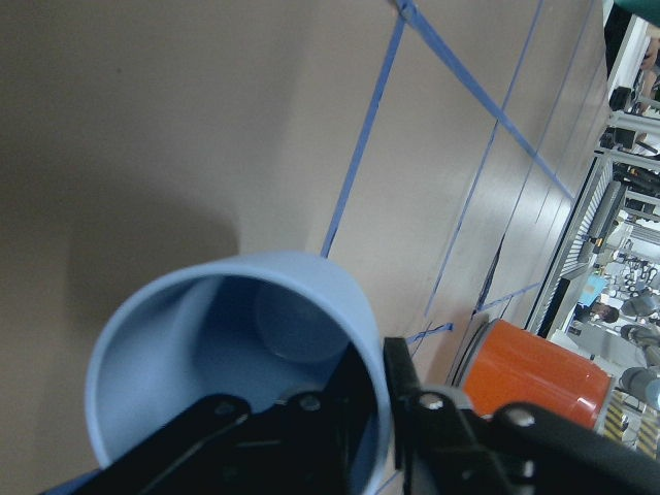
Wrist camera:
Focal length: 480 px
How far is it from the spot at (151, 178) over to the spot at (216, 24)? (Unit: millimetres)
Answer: 58 mm
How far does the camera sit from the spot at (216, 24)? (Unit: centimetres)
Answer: 16 cm
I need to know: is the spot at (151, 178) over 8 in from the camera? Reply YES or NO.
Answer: NO
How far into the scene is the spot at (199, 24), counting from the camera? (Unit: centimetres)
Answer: 16 cm
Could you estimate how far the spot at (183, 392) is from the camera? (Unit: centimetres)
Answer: 17 cm
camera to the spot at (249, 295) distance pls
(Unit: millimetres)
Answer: 221 mm
